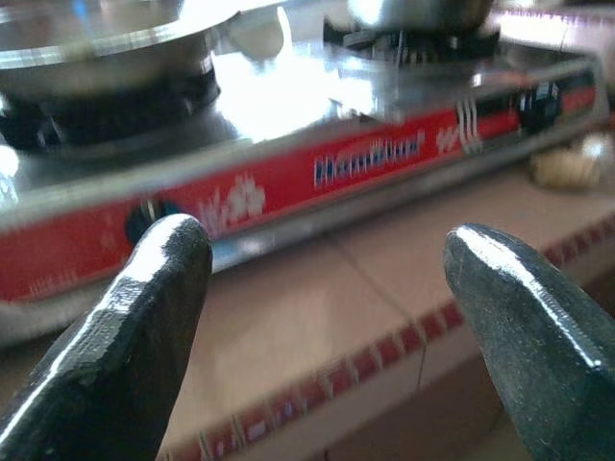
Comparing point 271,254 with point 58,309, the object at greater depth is point 271,254.
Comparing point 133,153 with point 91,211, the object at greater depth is point 133,153.
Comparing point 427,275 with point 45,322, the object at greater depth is point 427,275.
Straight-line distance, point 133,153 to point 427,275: 0.25 m.
